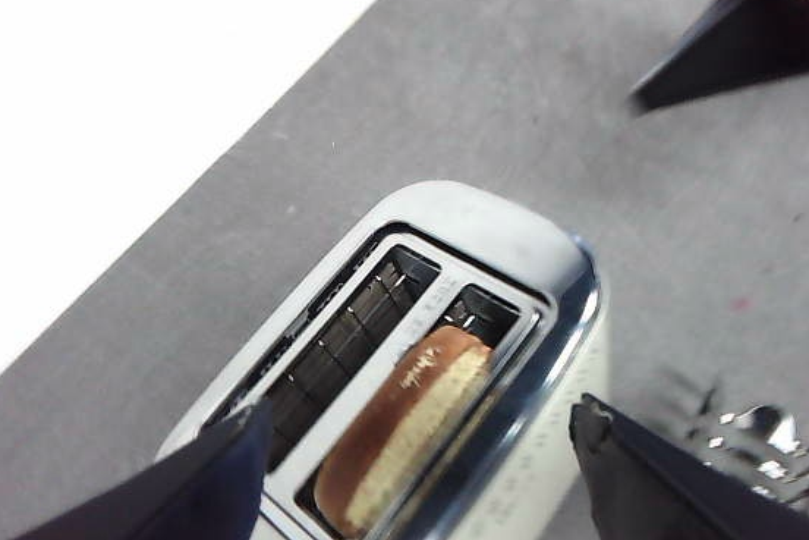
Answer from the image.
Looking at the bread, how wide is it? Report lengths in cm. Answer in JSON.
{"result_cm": 4.0}

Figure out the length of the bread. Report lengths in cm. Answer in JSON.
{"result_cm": 10.9}

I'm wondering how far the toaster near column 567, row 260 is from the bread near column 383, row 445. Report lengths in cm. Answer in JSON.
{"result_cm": 13.5}

